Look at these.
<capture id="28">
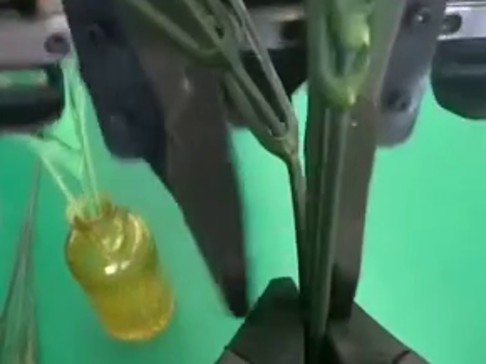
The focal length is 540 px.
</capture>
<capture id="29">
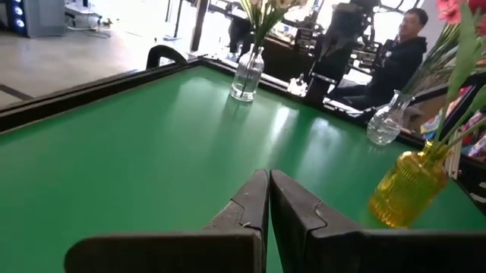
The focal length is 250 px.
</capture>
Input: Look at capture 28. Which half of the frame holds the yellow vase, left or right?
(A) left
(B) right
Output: (A) left
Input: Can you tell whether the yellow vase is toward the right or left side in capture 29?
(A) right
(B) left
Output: (A) right
